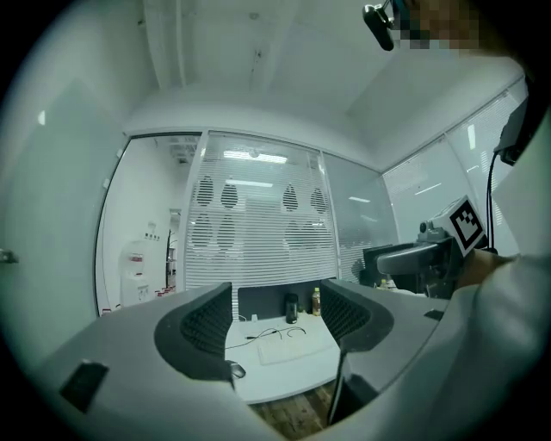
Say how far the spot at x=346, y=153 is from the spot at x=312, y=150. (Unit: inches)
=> roughly 22.6 in
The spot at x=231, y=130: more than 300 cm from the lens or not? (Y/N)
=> N.
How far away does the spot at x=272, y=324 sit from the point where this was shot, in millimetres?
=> I'd estimate 710 mm.
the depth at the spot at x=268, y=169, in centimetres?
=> Depth: 115.7 cm.
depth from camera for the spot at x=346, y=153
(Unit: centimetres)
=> The camera is 151.9 cm from the spot at x=346, y=153.
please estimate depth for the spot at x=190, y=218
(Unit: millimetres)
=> Maybe 862 mm.
